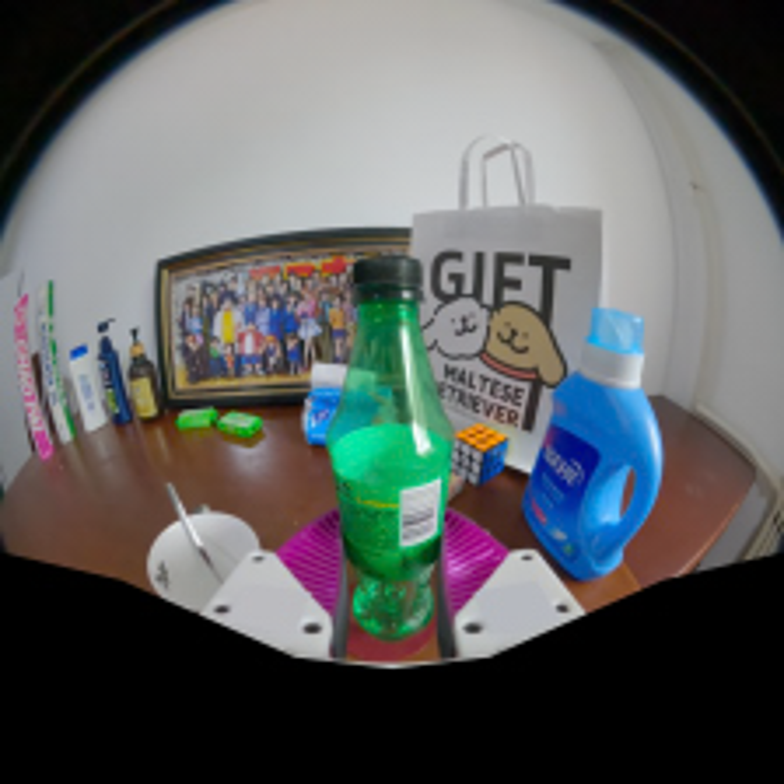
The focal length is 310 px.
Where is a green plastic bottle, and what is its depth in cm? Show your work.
Location: (390, 435)
Endpoints: (327, 440), (448, 453)
Span in pixels = sqrt((448 - 327)**2 + (453 - 440)**2) = 122 px
Actual span ~ 4.3 cm
Distance = focal length * actual span / span in pixels = 310 * 4.3 / 122 = 10.9 cm
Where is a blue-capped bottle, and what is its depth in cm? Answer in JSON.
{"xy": [603, 428], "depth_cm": 19.8}
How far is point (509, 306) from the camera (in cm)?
35.3
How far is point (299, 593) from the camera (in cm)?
7.7
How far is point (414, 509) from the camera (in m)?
0.103
